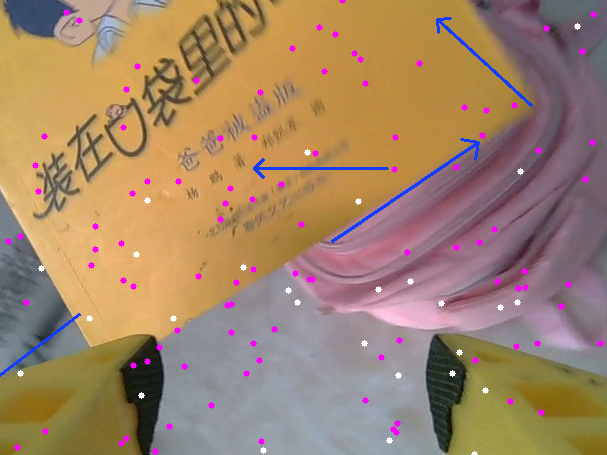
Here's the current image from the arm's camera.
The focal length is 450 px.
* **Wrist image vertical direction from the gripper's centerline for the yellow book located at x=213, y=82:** Up.
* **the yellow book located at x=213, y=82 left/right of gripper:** Left.
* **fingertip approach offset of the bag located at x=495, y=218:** 0.216 m.
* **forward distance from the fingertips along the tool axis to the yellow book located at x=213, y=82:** 0.056 m.
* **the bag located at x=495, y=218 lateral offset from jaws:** Right by 0.151 m.
